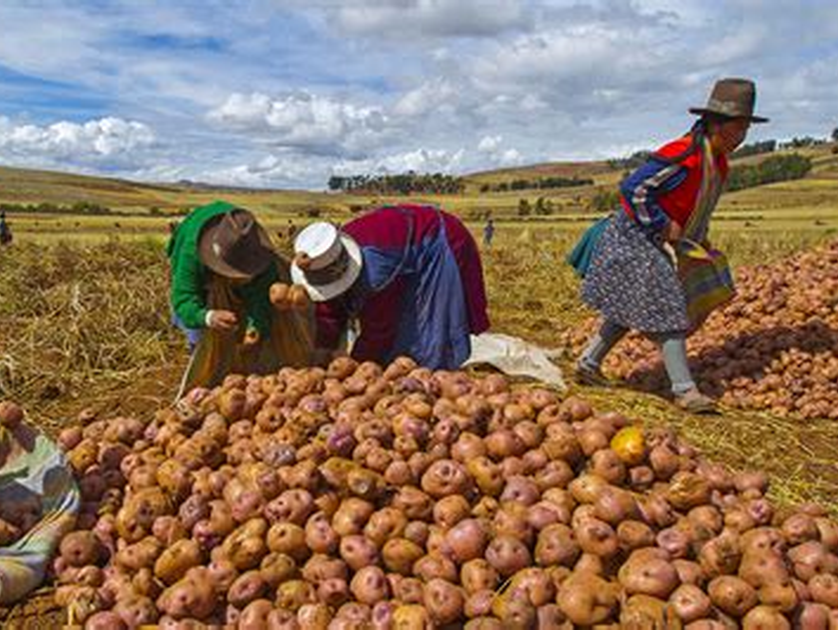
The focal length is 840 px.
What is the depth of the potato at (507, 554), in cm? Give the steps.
Endpoints: (484, 554), (530, 554)
Actual size ≈ 14.5 cm
Apparent size = 530 - 484 = 46 px
Distance = focal length * actual size / apparent size = 840 * 14.5 / 46 = 264.8 cm
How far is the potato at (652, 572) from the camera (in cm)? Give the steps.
Endpoints: (617, 574), (678, 574)
Actual size ≈ 18.5 cm
Apparent size = 678 - 617 = 61 px
Distance = focal length * actual size / apparent size = 840 * 18.5 / 61 = 254.8 cm
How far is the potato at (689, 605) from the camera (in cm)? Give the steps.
Endpoints: (679, 585), (703, 617)
Actual size ≈ 11.6 cm
Apparent size = sqrt((703 - 679)^2 + (617 - 585)^2) = 40 px
Distance = focal length * actual size / apparent size = 840 * 11.6 / 40 = 243.6 cm
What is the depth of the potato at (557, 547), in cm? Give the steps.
Endpoints: (534, 549), (581, 549)
Actual size ≈ 14.9 cm
Apparent size = 581 - 534 = 47 px
Distance = focal length * actual size / apparent size = 840 * 14.9 / 47 = 266.3 cm
